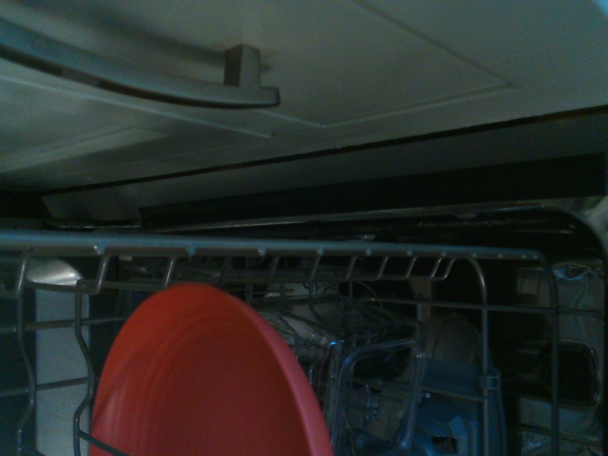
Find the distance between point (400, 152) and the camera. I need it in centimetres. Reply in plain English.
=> In camera coordinates, point (400, 152) has a depth of 41.1 cm.
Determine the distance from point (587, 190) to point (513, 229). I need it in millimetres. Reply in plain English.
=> The straight-line distance between point (587, 190) and point (513, 229) is 70 mm.
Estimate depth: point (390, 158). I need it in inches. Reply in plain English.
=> Along the camera's viewing axis, point (390, 158) is 16.5 in out.
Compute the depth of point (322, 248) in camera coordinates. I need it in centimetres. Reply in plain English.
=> From where the picture was taken, point (322, 248) is about 23.8 cm away.
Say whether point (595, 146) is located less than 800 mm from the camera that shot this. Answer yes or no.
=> Yes.
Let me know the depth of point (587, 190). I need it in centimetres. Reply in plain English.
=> From the lens, point (587, 190) is about 34.4 cm away.
